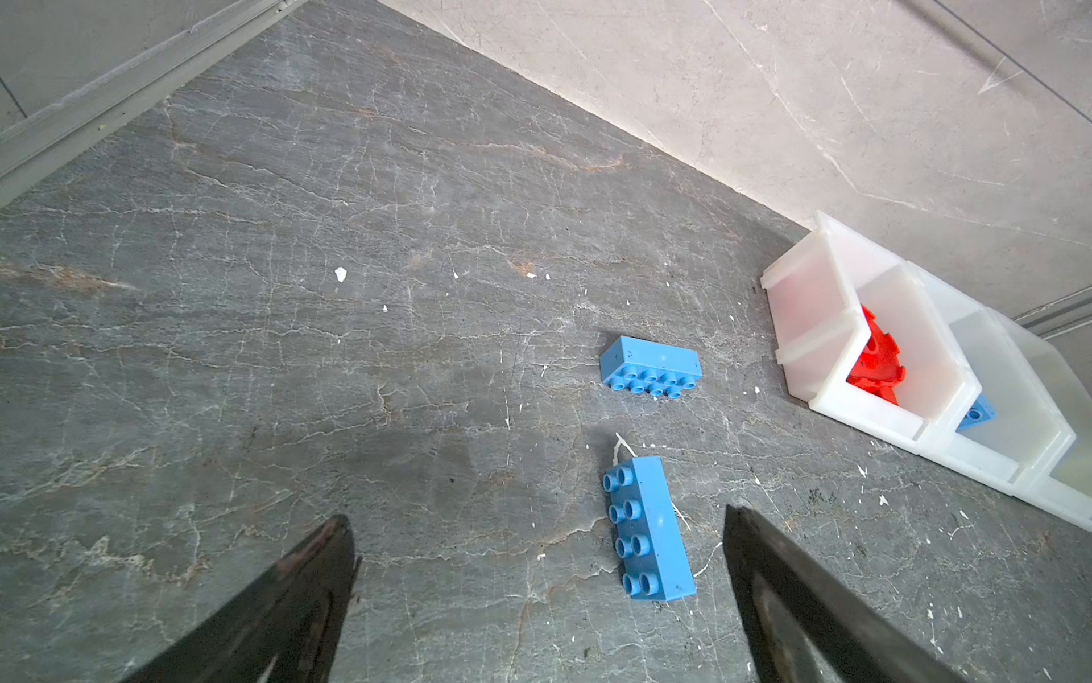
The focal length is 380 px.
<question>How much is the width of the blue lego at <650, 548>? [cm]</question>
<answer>approx. 3 centimetres</answer>
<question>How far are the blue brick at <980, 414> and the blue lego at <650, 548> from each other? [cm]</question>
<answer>approx. 37 centimetres</answer>
